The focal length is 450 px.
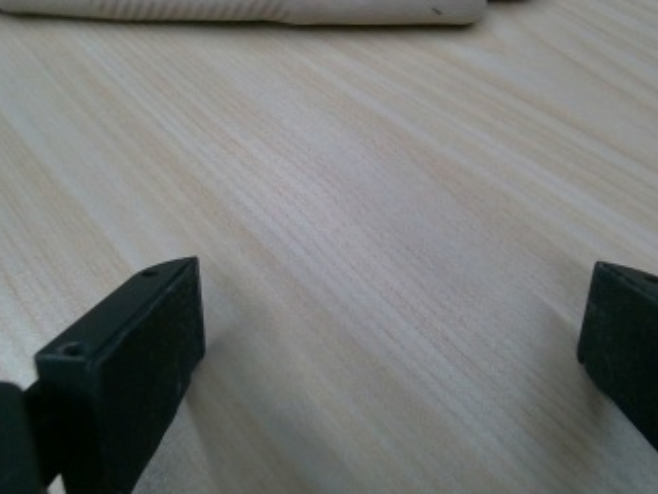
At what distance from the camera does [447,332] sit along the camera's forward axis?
0.344 feet

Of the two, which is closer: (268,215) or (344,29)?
(268,215)

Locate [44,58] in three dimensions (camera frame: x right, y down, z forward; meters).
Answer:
(-0.097, -0.064, 0.155)

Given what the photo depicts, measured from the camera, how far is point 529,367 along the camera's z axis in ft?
0.328

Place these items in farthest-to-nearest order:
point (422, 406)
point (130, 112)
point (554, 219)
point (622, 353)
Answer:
point (130, 112) → point (554, 219) → point (422, 406) → point (622, 353)

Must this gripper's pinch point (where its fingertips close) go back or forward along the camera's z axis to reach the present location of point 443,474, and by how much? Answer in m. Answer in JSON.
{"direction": "back", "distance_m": 0.021}

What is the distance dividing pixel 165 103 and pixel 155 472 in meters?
0.105

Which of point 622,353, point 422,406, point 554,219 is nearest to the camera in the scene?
point 622,353

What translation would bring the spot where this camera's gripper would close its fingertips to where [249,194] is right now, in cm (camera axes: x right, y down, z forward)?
(-3.5, -2.1, 1.3)

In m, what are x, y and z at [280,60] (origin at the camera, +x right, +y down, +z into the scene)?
(-0.016, -0.062, 0.149)

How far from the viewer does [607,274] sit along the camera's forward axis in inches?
3.12

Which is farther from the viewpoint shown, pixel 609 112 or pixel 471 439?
pixel 609 112

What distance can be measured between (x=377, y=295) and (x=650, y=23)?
145 mm

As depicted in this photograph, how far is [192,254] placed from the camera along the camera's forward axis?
11.7cm

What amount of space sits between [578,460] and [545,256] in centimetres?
4.8

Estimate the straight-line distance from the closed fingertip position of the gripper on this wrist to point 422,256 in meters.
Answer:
0.012

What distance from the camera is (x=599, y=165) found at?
12.6 cm

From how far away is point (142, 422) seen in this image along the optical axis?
0.068 metres

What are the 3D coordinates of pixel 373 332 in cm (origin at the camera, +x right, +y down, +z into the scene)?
(1.1, 2.0, 10.5)

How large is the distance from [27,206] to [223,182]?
0.054 m

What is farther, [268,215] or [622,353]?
[268,215]

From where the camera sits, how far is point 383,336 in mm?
105

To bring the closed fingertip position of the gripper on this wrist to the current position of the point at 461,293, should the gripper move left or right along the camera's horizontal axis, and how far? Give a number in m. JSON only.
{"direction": "right", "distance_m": 0.019}

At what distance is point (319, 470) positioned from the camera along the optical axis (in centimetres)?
9.2

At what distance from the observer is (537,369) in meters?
0.100
